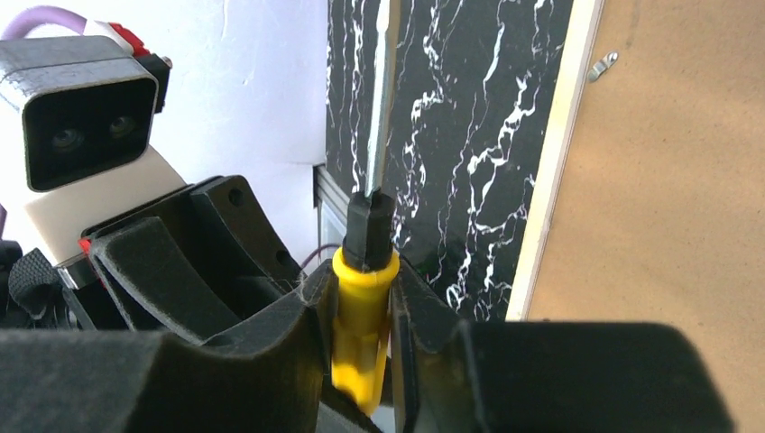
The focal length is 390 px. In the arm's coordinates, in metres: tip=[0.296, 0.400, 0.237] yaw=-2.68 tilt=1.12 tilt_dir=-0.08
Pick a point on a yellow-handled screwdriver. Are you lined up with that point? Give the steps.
Yellow-handled screwdriver: at (364, 262)
Where the gripper would land if it went straight down: (651, 186)
Offset right in the image ≈ 0.027 m (measured in the arm's xy plane; from this camera angle, the point appears left of the landing spot)
Offset up in the image ≈ 0.019 m (measured in the arm's xy plane; from this camera angle, the point appears below the landing spot)
Image right, in the arm's axes = (cos(yaw), sin(yaw)) = (cos(-2.68), sin(-2.68)) = (-0.895, -0.445)
Image up, in the arm's axes = (-sin(yaw), cos(yaw)) = (0.445, -0.895)
Move = offset right * image right + offset up * image up = 0.027 * (-0.895, -0.445) + 0.019 * (0.445, -0.895) = (-0.016, -0.029) m
New position = tip + move = (0.296, 0.400) + (-0.016, -0.029) = (0.280, 0.371) m
Distance to move = sqrt((-0.016)^2 + (-0.029)^2) = 0.033 m
Lined up (within 0.02 m)? 0.033 >= 0.02, so no
